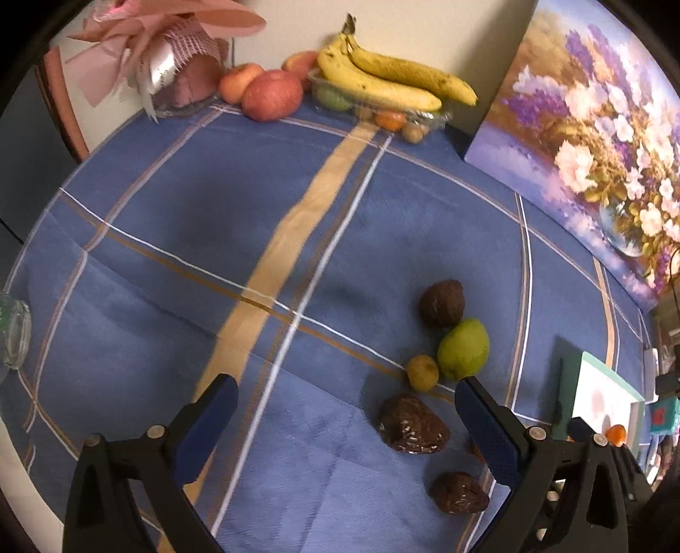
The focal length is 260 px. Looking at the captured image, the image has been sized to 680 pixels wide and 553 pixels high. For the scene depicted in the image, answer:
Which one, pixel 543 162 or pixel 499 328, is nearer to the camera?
pixel 499 328

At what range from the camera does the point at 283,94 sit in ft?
0.745

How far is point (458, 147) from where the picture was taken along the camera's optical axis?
0.303 meters

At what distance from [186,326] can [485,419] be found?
0.186m

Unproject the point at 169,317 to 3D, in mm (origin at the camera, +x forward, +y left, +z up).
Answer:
(162, 129, -14)

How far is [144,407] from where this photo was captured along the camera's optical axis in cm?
13.5

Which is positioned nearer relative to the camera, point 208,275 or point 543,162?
point 208,275

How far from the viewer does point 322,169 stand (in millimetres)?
234

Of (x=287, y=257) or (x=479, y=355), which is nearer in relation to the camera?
(x=479, y=355)

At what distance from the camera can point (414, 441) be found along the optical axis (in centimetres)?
13.7

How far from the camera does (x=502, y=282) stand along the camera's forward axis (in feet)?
0.717

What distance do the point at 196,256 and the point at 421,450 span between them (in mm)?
215

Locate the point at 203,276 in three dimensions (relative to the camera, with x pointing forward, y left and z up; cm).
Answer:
(17.7, 10.7, 1.7)

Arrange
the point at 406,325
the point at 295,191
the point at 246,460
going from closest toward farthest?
the point at 246,460 → the point at 406,325 → the point at 295,191

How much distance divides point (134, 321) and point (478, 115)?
50.1cm

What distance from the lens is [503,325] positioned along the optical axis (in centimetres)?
20.3

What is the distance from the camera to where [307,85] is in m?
0.251

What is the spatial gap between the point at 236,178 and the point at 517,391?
32.6 centimetres

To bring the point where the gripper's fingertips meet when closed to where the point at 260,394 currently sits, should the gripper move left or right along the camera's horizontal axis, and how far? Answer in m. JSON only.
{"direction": "left", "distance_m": 0.054}

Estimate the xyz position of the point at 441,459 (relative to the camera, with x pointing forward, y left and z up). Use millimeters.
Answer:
(156, -72, -118)

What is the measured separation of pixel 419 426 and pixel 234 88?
399 millimetres

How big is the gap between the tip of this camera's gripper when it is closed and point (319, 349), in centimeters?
4.5

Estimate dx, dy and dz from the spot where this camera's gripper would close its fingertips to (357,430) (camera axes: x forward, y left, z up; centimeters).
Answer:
(2.6, -0.9, -5.2)

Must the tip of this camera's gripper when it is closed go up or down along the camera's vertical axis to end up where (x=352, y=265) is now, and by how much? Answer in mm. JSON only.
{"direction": "up", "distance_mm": 61}

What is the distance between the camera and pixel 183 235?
0.614ft

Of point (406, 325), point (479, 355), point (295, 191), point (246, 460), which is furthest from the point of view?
point (295, 191)

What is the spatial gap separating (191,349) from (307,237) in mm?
122
